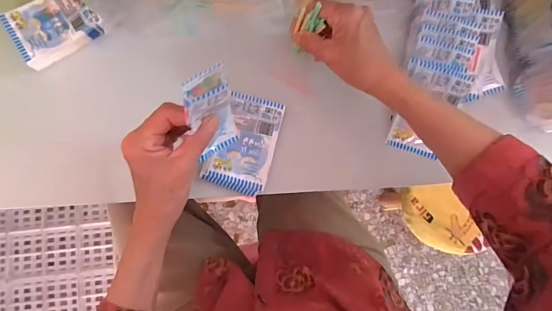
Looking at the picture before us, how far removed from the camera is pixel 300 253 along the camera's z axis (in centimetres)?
52.2

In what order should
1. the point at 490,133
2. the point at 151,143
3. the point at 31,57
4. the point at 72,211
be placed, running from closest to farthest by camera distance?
1. the point at 151,143
2. the point at 490,133
3. the point at 31,57
4. the point at 72,211

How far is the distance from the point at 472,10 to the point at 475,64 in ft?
0.208

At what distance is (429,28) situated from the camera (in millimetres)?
438

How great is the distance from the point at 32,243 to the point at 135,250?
53.4cm

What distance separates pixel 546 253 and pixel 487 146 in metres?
0.095

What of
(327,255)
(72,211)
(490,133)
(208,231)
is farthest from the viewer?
(72,211)

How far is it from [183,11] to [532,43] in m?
0.416

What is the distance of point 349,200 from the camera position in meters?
1.109

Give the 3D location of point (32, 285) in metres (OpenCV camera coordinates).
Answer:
(-0.487, 0.260, 0.686)

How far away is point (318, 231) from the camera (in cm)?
53.9

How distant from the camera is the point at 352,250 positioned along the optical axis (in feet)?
1.678

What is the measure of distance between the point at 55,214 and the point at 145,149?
1.783 feet

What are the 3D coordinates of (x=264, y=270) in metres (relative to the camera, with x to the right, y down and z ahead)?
(-0.017, 0.156, 0.495)

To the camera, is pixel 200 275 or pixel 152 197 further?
pixel 200 275

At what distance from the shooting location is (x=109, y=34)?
1.371 feet

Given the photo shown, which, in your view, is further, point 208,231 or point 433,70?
point 208,231

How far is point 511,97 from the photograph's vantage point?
18.35 inches

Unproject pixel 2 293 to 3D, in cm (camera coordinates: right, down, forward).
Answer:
(-54.2, 27.3, 67.6)

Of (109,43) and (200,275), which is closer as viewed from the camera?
(109,43)

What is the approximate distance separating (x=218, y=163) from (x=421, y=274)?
92.5 centimetres

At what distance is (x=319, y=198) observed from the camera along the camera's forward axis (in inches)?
21.91

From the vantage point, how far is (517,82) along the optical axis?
45.9 centimetres
